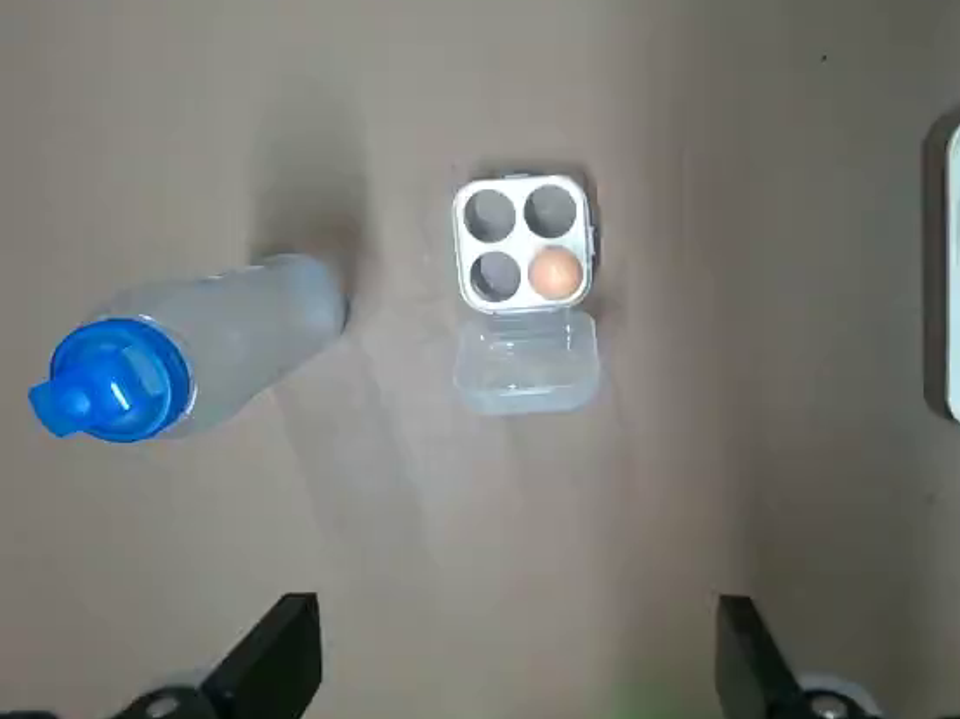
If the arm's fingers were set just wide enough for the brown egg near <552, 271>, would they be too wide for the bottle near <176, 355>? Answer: No
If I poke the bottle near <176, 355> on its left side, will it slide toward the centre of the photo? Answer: Yes
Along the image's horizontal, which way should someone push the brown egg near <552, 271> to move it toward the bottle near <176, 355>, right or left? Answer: Left
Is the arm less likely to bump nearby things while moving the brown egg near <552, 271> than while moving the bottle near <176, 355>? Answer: Yes
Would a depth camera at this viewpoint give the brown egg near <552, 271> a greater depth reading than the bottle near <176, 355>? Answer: Yes
